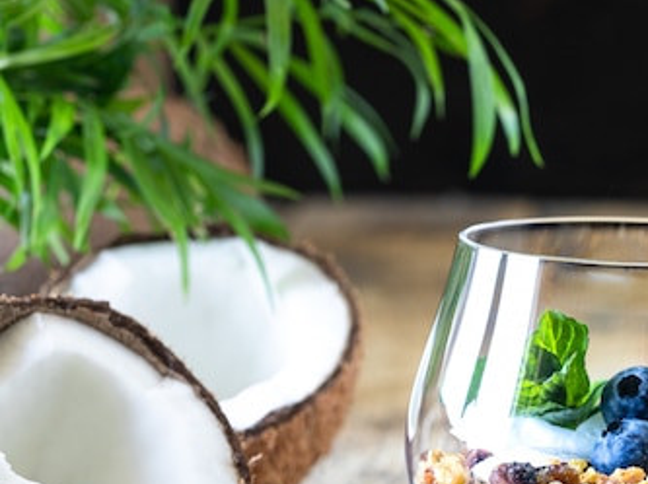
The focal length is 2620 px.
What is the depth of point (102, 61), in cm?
72.2
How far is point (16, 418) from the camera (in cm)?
61.8
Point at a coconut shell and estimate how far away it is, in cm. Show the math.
Pixel: (290, 422)
Endpoints: (166, 236), (329, 449)
Apparent size = sqrt((329 - 166)^2 + (449 - 236)^2) = 268 px
Real size ≈ 7.0 cm
Distance = focal length * real size / apparent size = 2620 * 7.0 / 268 = 68.4 cm
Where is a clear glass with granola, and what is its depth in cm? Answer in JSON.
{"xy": [625, 428], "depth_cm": 57.1}
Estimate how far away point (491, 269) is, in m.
0.585
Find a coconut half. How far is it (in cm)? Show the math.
Pixel: (246, 339)
Endpoints: (121, 242), (343, 416)
Apparent size = sqrt((343 - 121)^2 + (416 - 242)^2) = 282 px
Real size ≈ 7.8 cm
Distance = focal length * real size / apparent size = 2620 * 7.8 / 282 = 72.5 cm
